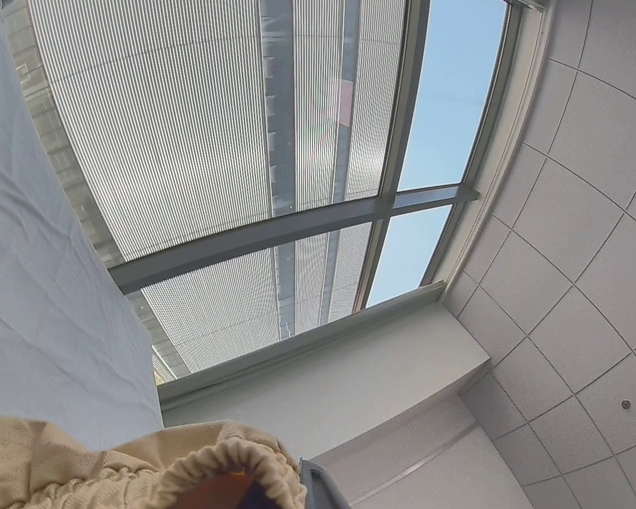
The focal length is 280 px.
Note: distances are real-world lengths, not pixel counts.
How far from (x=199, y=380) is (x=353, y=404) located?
118.3 cm

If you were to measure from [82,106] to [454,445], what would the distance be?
374.9 centimetres

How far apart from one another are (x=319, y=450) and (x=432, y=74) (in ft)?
8.22

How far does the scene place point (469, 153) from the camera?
214.2cm

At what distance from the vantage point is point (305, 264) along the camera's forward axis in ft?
6.00

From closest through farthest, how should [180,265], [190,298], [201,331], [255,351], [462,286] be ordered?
[180,265]
[190,298]
[201,331]
[255,351]
[462,286]

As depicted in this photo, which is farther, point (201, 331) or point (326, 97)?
point (201, 331)

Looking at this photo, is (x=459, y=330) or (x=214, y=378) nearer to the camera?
(x=214, y=378)

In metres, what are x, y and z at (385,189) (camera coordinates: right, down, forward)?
(0.438, -0.431, 1.868)

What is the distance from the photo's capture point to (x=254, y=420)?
174.5 centimetres

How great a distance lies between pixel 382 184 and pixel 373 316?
116.1 centimetres

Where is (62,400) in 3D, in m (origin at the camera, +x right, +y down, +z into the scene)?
(-0.557, 0.290, 0.409)

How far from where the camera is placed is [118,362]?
2.690 feet

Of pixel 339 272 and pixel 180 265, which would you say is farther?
pixel 339 272

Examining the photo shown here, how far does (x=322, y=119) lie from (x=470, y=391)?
9.810ft

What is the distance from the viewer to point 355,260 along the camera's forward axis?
2114 mm

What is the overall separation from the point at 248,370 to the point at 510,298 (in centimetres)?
223.1

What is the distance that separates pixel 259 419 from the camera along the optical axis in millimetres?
1760

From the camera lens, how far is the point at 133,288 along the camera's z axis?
47.87 inches

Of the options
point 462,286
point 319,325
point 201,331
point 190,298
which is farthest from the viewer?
point 462,286

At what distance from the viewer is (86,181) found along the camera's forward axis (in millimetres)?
936

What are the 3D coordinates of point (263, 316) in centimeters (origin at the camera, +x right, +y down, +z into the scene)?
(-37.4, 42.5, 189.8)

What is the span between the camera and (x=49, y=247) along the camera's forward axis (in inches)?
23.57
